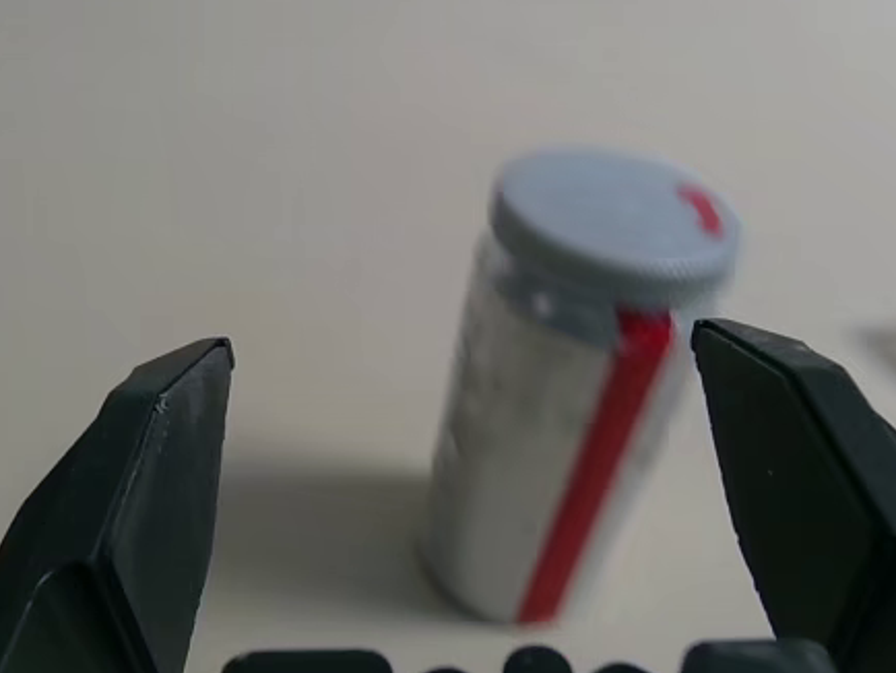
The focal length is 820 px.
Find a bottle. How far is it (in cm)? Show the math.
Position in the image: (579, 387)
Opposite edges: (455, 357), (669, 419)
Apparent size = √((669 - 455)² + (419 - 357)²) = 223 px
Real size ≈ 4.6 cm
Distance = focal length × real size / apparent size = 820 × 4.6 / 223 = 16.9 cm
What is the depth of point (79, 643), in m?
0.080
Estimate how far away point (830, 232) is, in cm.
42.3
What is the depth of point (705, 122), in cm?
51.8
